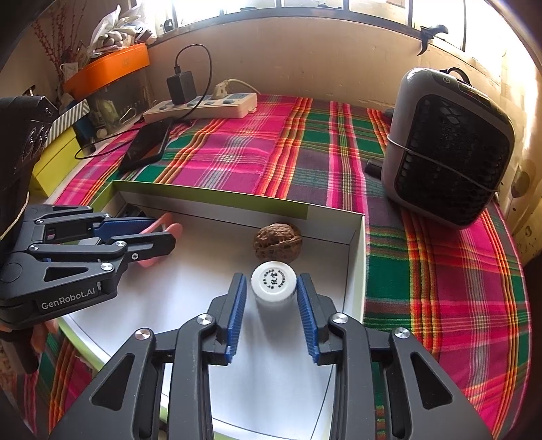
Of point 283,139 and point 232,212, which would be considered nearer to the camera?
point 232,212

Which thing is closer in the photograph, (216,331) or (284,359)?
(216,331)

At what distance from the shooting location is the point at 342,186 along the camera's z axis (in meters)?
0.194

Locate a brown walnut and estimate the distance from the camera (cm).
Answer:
[278,242], 12.7 cm

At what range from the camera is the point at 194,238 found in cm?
16.1

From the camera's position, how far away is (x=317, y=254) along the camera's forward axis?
5.74 inches

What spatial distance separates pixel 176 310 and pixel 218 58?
52.4 centimetres

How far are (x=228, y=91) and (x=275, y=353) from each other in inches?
17.12

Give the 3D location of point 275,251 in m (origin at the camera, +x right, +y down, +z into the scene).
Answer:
(0.003, 0.015, 0.127)

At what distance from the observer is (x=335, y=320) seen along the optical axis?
7.6 centimetres

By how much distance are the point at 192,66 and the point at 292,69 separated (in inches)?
10.00

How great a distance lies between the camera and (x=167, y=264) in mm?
147

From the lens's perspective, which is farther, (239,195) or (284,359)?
(239,195)

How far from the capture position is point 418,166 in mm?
130

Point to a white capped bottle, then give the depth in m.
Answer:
[273,281], 0.115 m

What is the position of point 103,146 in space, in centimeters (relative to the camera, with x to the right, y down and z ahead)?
(-37.6, -18.2, 33.4)

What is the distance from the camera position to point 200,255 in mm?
151

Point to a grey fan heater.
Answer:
(447, 146)

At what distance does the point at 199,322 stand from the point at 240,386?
0.191ft

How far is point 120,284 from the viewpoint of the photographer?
13.6 cm
